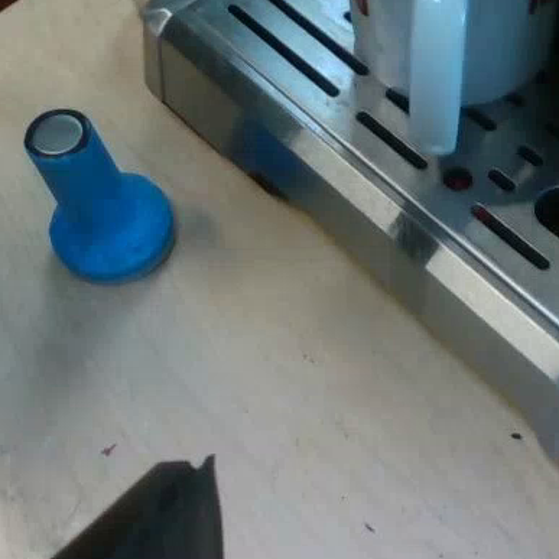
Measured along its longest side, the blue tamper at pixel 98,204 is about 7.2 cm.
